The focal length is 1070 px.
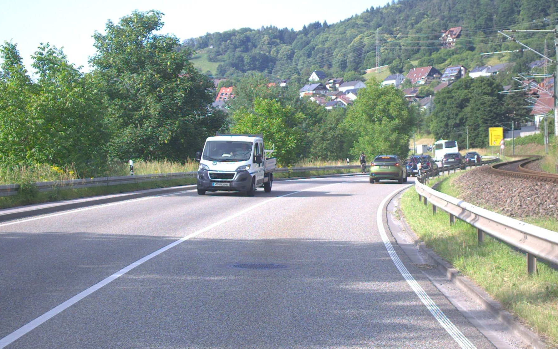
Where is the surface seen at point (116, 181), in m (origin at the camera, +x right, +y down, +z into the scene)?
(-5.68, 0.23, 37.67)

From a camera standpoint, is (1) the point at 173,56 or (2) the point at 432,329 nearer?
(2) the point at 432,329

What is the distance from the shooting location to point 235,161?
39.3 metres

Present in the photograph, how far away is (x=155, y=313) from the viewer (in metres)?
10.4

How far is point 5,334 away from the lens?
9.02 metres

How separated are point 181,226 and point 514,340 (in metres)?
14.2

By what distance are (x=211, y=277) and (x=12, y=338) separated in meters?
4.83

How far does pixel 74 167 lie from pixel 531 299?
27.6 m

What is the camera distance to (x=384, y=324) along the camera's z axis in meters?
10.0

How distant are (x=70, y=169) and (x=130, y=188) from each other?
23.1 ft

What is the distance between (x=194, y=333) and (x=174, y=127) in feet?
147

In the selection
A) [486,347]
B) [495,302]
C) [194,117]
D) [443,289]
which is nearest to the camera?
[486,347]

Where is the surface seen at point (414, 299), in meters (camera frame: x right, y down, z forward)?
(1.48, 1.37, 11.79)

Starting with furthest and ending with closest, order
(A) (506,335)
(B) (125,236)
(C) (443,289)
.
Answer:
1. (B) (125,236)
2. (C) (443,289)
3. (A) (506,335)

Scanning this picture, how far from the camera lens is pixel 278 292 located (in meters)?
12.2

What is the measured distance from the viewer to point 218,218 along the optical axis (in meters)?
25.9

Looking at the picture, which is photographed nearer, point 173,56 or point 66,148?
point 66,148

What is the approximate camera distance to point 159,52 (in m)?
55.7

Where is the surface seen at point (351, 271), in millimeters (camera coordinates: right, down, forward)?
(980, 1302, 14548)

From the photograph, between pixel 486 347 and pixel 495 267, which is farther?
pixel 495 267

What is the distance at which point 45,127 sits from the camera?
35.7 meters

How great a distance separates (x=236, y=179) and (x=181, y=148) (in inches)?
633

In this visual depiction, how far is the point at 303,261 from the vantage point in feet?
51.9
